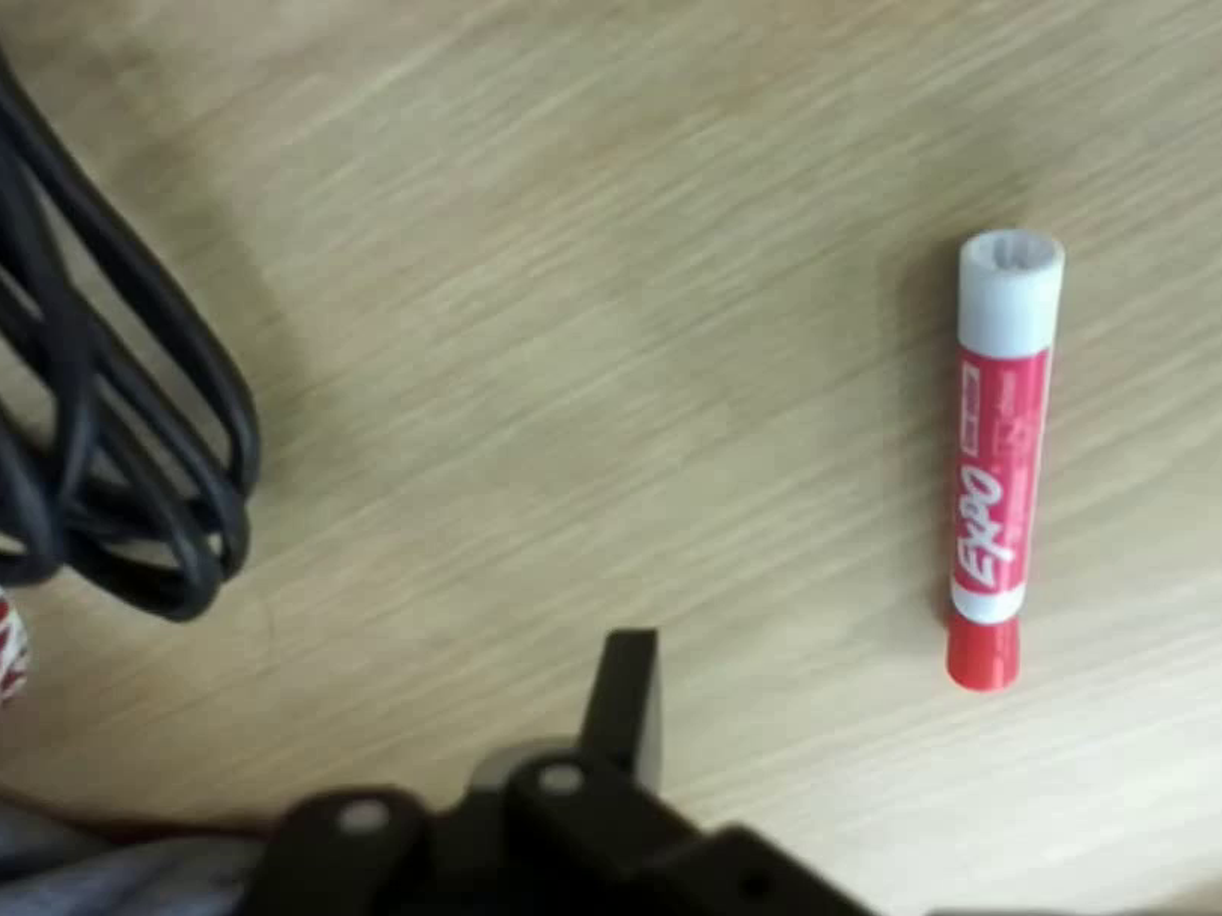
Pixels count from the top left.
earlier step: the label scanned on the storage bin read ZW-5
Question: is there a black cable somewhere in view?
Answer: yes, on the left

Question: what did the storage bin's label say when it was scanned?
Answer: it said ZW-5

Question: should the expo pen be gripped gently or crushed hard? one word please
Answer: gently

Question: Give me the width of the marker near (1001,439), please. Measure in mm. Just the number.
Answer: 17

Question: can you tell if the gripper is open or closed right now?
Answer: hard to tell from this view

